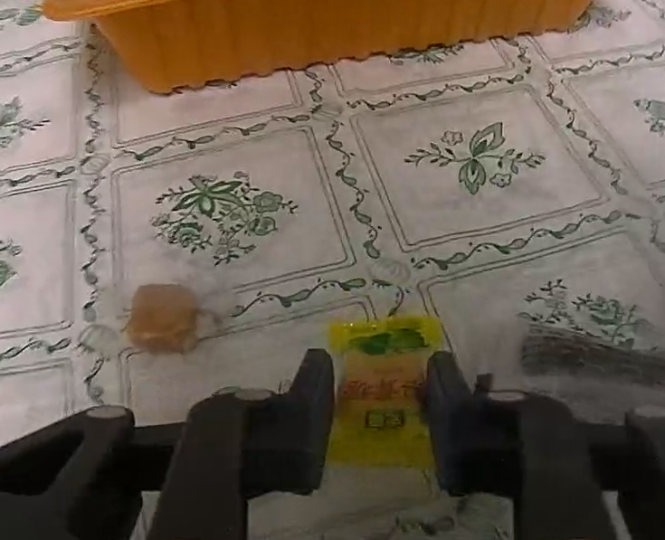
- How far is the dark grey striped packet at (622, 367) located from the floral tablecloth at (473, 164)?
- roughly 102 millimeters
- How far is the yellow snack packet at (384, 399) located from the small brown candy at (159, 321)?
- roughly 90 millimeters
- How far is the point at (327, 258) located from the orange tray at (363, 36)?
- roughly 111 millimeters
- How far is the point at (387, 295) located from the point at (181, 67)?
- roughly 138 millimeters
